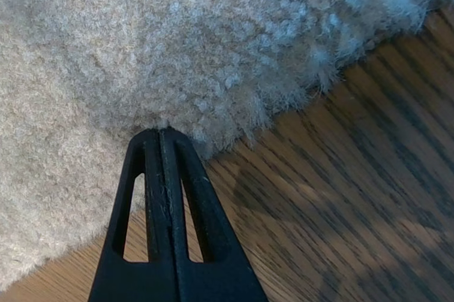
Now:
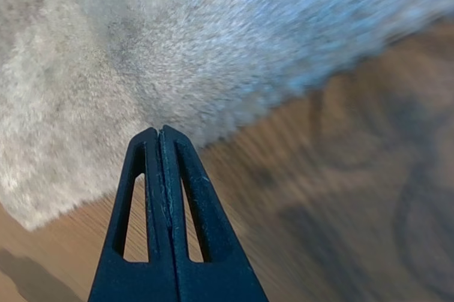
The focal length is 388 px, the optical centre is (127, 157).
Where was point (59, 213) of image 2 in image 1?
[20, 273]
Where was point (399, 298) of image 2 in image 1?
out of view
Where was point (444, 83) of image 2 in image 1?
out of view
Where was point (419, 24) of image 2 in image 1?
out of view
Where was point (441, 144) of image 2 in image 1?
out of view
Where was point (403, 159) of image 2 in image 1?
out of view
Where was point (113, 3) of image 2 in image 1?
out of view
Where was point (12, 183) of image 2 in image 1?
out of view
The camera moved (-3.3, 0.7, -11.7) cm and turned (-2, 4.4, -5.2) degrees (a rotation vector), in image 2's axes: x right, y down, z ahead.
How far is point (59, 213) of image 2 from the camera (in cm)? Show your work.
Same point in image 1: (20, 273)
Lens distortion: small
Without the rotation = (20, 273) rotated by (2, -4.4, 5.2) degrees = (-21, 250)
Parallax in x = -21 - 59 = -80 px
Pixels from centre = -21 - 127 = -148 px
Depth = (focal length * move right - pixels from centre * move ahead) / parallax = (388 * (-3.3) - (-148) * (-11.7)) / (-80) = (-1280.4 - 1731.6) / (-80) = -3012 / (-80) = 37.6 cm
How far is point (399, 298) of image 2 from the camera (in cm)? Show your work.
Same point in image 1: out of view, so can't triangulate
Depth by eye: about 25.5 cm
